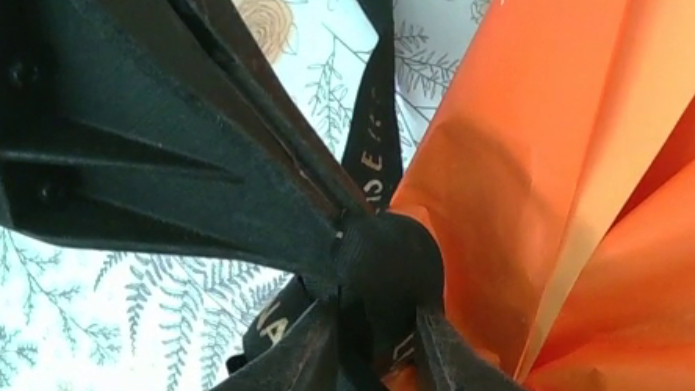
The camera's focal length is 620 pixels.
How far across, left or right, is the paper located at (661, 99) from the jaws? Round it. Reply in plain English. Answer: In the left-right direction, the paper located at (661, 99) is displaced from the claw by 7 cm right.
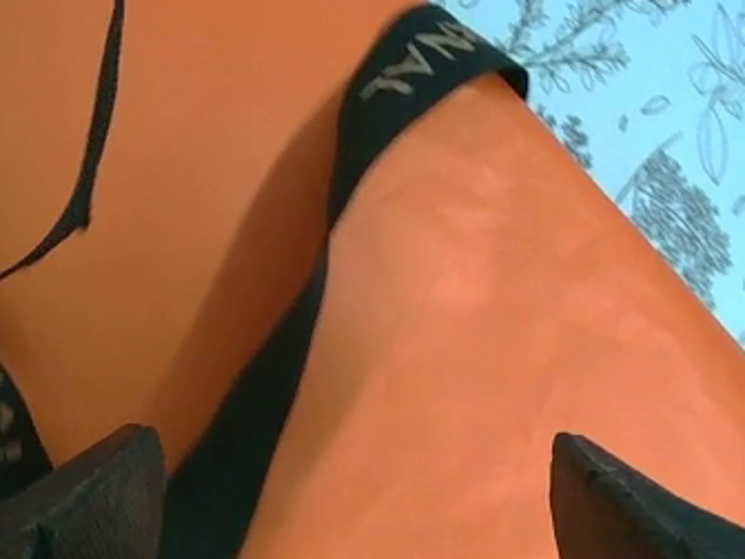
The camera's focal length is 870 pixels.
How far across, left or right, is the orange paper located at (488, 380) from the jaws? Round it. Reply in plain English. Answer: In the left-right direction, the orange paper located at (488, 380) is displaced from the claw by 3 cm right.
